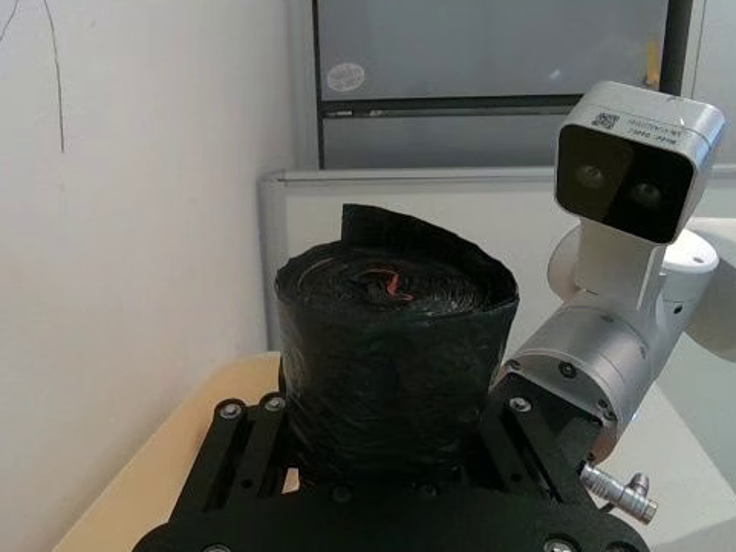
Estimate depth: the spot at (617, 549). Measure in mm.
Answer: 110 mm
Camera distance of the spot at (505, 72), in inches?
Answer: 41.8 in
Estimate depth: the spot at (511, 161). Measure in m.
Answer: 1.103 m
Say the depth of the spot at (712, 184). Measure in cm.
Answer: 84.8 cm
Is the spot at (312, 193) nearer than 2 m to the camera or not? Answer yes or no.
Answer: yes
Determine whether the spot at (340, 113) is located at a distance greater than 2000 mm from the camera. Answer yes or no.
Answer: no
